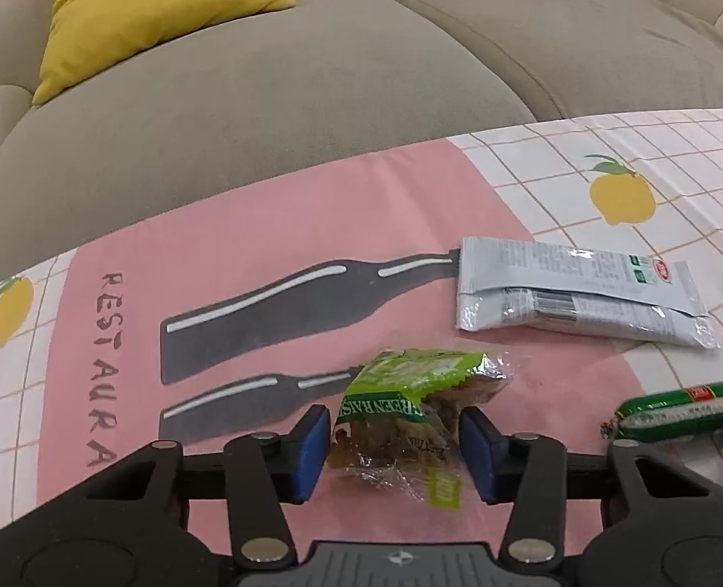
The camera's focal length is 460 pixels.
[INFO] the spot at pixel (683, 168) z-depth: 0.28 m
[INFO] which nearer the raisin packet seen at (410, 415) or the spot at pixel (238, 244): the raisin packet seen at (410, 415)
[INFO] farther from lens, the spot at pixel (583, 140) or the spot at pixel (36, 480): the spot at pixel (583, 140)
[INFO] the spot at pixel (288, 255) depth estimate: 0.26 m
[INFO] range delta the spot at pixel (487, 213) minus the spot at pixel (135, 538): 0.20 m
